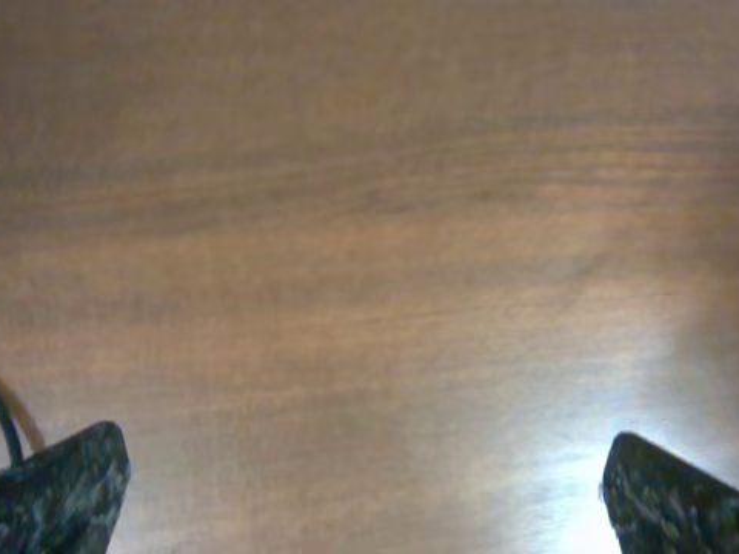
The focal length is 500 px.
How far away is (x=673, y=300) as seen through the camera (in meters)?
0.308

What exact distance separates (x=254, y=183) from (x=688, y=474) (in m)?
0.258

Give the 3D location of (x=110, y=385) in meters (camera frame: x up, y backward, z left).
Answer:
(-0.060, -0.278, 0.144)

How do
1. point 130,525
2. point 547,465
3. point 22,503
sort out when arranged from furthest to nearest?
point 547,465
point 130,525
point 22,503

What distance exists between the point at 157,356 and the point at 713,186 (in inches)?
14.00

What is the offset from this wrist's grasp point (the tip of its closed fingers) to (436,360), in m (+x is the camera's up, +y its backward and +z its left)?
(-0.015, -0.199, -0.039)

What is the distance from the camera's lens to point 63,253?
27.9 centimetres

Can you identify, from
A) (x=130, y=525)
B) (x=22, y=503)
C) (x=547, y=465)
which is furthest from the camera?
(x=547, y=465)

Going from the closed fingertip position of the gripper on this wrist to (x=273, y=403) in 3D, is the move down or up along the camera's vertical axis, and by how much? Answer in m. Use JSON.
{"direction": "down", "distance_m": 0.038}

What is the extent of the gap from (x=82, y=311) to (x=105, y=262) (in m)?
0.030

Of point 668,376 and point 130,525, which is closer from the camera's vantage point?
point 130,525

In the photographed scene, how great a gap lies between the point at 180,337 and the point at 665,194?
1.008ft

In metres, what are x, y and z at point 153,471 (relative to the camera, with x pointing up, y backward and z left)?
(-0.108, -0.278, 0.120)

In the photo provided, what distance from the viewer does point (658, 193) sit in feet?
1.018

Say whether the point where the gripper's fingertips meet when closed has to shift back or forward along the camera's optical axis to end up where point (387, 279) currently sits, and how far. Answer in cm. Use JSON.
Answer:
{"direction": "forward", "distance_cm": 19.8}

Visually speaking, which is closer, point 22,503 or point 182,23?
point 22,503

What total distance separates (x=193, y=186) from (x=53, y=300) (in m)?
0.099

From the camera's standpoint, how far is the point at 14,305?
276 millimetres

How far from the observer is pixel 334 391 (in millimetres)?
288

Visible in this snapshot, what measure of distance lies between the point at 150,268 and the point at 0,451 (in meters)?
0.126

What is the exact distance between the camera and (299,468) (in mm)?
285

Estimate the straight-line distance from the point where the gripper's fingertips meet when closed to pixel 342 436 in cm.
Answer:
20.1

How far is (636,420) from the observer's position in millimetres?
303

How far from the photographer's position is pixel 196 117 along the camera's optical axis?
0.949 feet

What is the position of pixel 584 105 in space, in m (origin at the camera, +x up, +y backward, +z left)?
(0.107, -0.309, -0.134)

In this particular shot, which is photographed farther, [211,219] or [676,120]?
[676,120]

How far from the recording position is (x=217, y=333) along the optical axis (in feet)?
0.932
